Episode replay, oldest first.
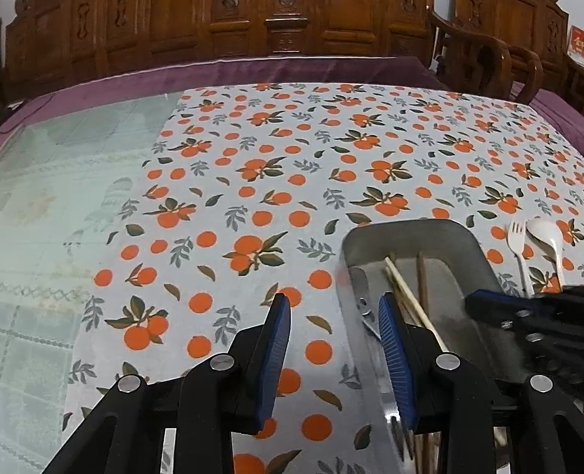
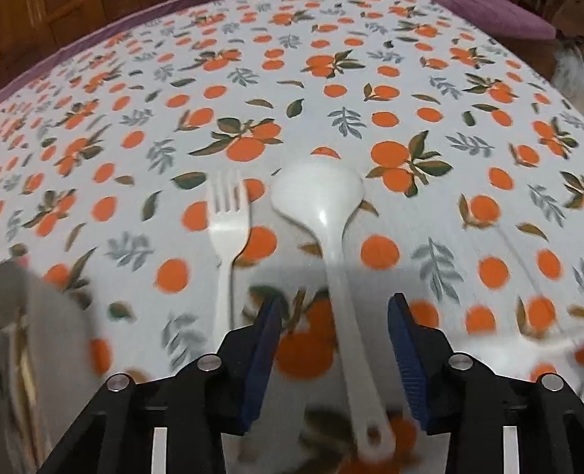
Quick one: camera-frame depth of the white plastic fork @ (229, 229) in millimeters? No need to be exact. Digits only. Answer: 179
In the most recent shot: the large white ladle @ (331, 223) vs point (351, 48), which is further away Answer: point (351, 48)
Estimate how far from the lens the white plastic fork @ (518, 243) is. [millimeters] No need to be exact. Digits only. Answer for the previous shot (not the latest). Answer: 304
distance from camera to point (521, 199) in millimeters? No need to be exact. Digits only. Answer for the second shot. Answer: 175
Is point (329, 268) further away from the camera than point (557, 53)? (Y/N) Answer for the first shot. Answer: N
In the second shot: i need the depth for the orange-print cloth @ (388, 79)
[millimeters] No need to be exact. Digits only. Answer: 248
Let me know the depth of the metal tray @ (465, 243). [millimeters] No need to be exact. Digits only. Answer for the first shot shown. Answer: 258
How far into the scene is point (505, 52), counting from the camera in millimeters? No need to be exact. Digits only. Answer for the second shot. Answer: 284
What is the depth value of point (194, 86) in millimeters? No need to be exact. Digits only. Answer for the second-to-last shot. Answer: 895
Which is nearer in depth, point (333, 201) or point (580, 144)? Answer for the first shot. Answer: point (333, 201)
